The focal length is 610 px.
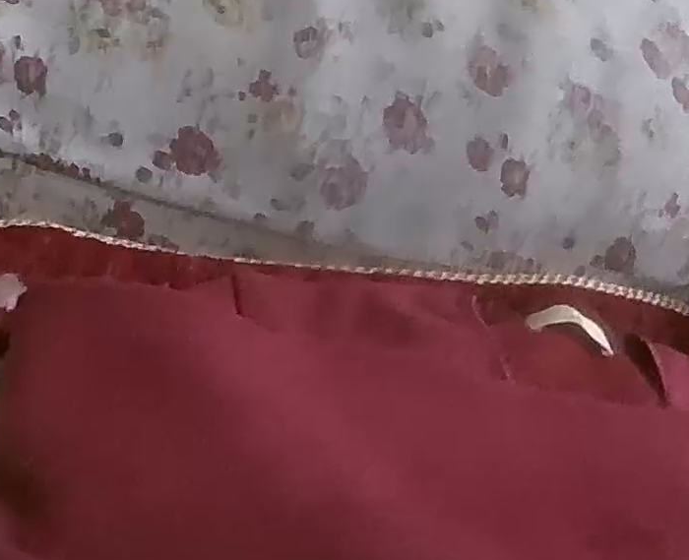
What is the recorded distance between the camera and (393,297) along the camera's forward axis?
269 millimetres

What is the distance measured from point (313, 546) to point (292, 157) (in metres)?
0.22

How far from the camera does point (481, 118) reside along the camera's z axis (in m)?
0.32

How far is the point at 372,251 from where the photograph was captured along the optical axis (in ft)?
1.10

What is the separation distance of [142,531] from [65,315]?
8.5 cm

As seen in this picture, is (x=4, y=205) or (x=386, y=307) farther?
(x=4, y=205)

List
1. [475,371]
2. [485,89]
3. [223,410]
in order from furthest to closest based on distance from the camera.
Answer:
[485,89] > [475,371] > [223,410]

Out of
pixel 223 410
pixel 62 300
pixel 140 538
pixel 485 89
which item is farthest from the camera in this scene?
pixel 485 89

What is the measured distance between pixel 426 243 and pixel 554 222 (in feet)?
0.27

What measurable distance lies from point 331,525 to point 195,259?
19.8 cm

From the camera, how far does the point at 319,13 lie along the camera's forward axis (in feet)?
0.99

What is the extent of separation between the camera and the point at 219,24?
0.964 feet

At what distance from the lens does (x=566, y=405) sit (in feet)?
0.76

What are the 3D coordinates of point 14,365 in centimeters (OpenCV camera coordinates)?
(-10.2, 2.4, 16.7)

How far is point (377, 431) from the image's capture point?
184 mm

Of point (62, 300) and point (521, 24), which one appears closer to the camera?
point (62, 300)

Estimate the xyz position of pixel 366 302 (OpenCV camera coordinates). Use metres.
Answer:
(0.010, 0.009, 0.261)

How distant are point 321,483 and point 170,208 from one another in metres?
0.20

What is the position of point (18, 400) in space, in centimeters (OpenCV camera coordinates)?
(-9.4, 3.3, 15.4)

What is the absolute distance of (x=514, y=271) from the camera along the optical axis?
354 millimetres

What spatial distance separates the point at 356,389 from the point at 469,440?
4.2 centimetres

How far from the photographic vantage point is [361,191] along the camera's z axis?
32.4cm
